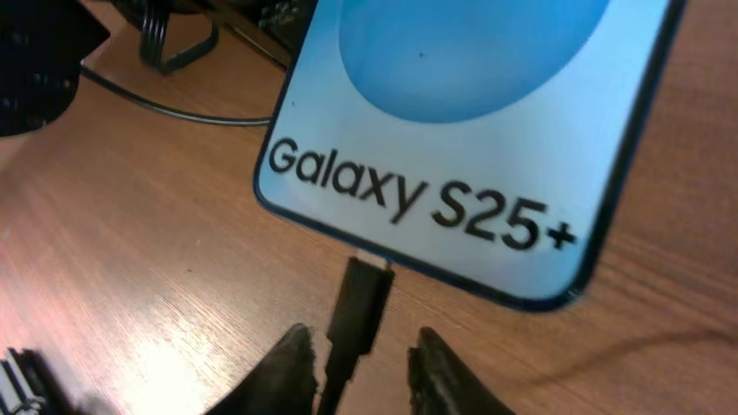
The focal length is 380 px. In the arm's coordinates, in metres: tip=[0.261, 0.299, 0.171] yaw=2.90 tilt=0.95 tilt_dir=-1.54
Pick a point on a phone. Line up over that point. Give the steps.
Phone: at (461, 137)
Where the gripper would land: (365, 343)
Error right in the picture: about 0.032 m
Error up in the picture: about 0.032 m
Picture right, in the arm's axes = (cos(yaw), sin(yaw)) = (cos(2.90), sin(2.90)) = (-0.971, 0.239)
Picture up, in the arm's axes = (-sin(yaw), cos(yaw)) = (-0.239, -0.971)
Move = error right * picture right + error up * picture up = 0.032 * (-0.971, 0.239) + 0.032 * (-0.239, -0.971) = (-0.039, -0.023) m
Target = tip + move = (0.261, 0.299) + (-0.039, -0.023) = (0.222, 0.276) m
Length of the move = sqrt((-0.039)^2 + (-0.023)^2) = 0.045 m
Already lined up (within 0.02 m)? 0.045 >= 0.02, so no
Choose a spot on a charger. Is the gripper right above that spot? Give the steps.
Charger: at (361, 303)
Where the gripper would land: (365, 343)
Error right in the picture: about 0.008 m
Error up in the picture: about 0.005 m
Picture right, in the arm's axes = (cos(yaw), sin(yaw)) = (cos(2.90), sin(2.90)) = (-0.971, 0.239)
Picture up, in the arm's axes = (-sin(yaw), cos(yaw)) = (-0.239, -0.971)
Move = error right * picture right + error up * picture up = 0.008 * (-0.971, 0.239) + 0.005 * (-0.239, -0.971) = (-0.009, -0.003) m
Target = tip + move = (0.261, 0.299) + (-0.009, -0.003) = (0.252, 0.296) m
Length of the move = sqrt((-0.009)^2 + (-0.003)^2) = 0.009 m
Lined up (within 0.02 m)? 0.009 < 0.02, so yes
